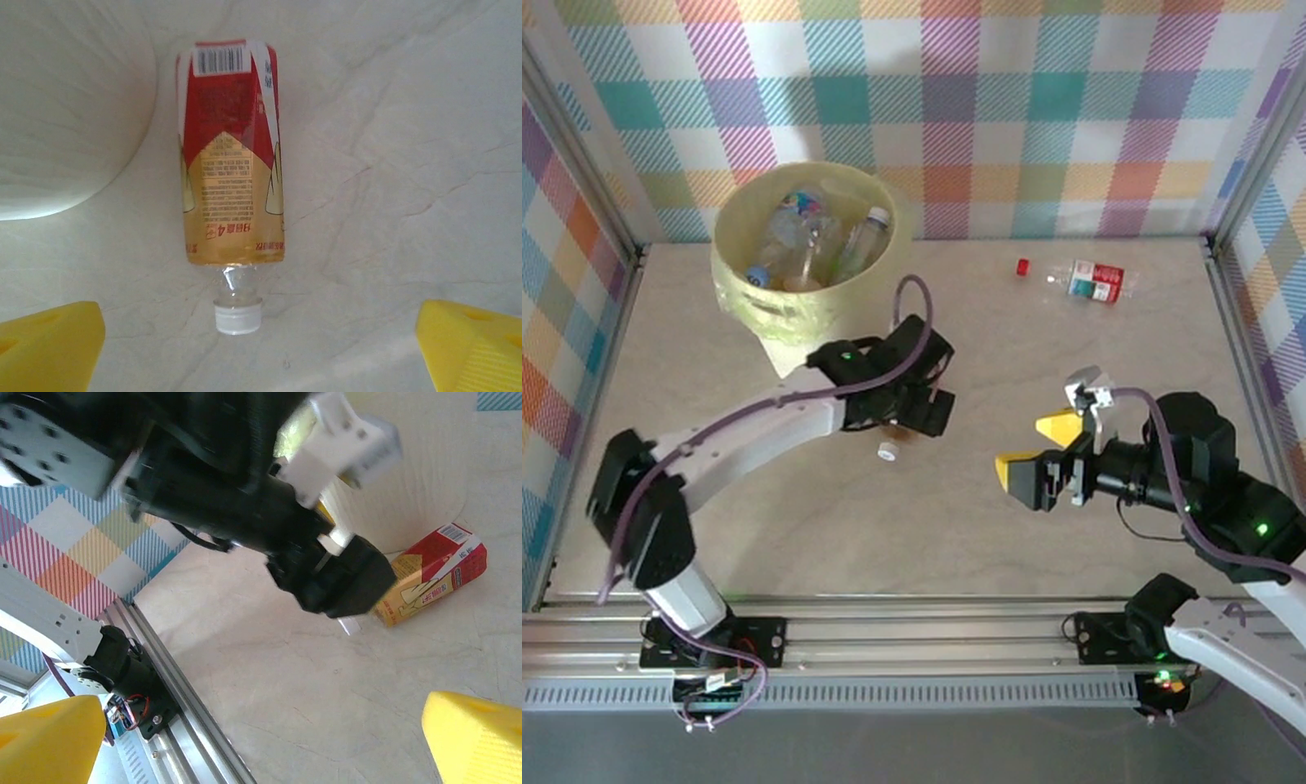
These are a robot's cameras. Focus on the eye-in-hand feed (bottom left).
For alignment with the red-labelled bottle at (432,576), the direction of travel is right.
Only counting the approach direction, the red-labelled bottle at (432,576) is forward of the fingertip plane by 26.5 cm.
